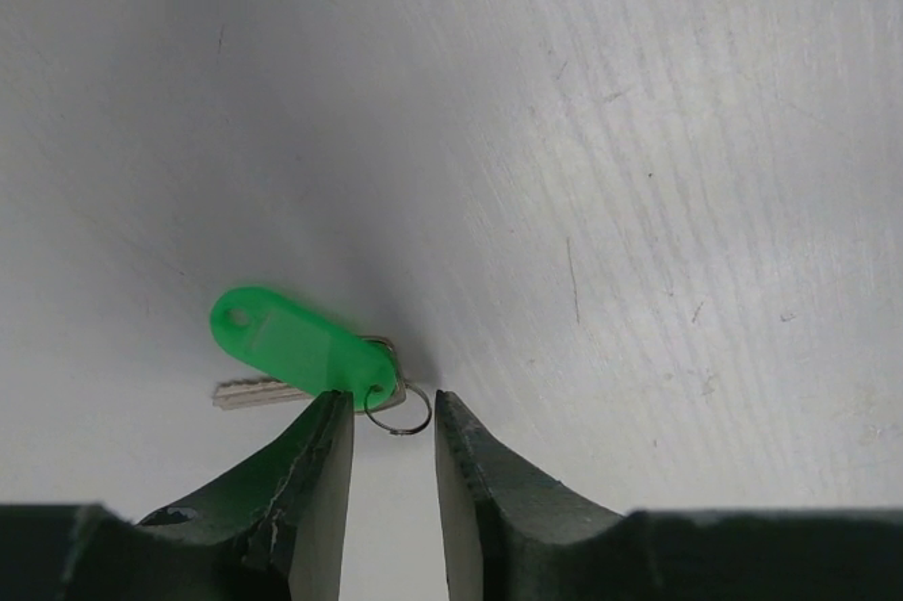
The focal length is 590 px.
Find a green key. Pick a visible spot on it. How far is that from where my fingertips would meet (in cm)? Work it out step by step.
Where the fingertips would meet: pixel (391, 403), depth ~ 14.9 cm
Green key: pixel (268, 330), depth ~ 14.5 cm
Forward = object depth - fingertip depth = 14.5 - 14.9 = -0.4 cm
Right of the fingertips ~ -3.0 cm
Down from the fingertips ~ -1.8 cm
Straight-line distance = sqrt(forward**2 + right**2 + down**2) = sqrt((-0.4)**2 + (-3.0)**2 + (-1.8)**2) = 3.5 cm
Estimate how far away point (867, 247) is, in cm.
12.2
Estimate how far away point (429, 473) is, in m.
0.182
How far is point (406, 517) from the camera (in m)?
0.200
